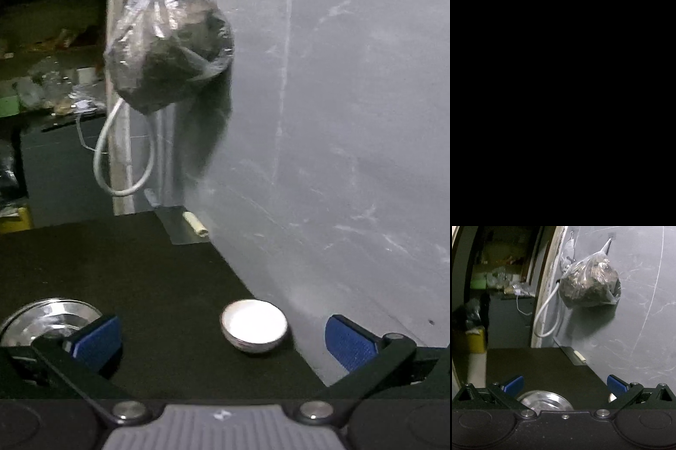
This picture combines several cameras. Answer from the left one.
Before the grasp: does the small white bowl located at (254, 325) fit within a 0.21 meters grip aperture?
Yes
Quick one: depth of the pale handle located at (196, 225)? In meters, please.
0.67 meters
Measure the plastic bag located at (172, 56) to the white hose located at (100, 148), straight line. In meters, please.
0.41 meters
